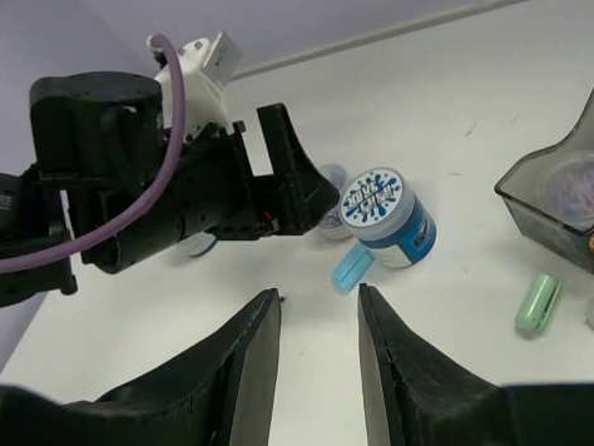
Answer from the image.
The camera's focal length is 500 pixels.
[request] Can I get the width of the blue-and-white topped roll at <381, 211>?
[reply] Roughly 5.8 cm
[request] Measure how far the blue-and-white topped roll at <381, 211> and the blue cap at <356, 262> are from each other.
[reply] Roughly 7.5 cm
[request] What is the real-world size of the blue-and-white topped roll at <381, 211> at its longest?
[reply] Roughly 8.8 cm
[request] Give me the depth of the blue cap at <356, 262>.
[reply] Roughly 45.3 cm
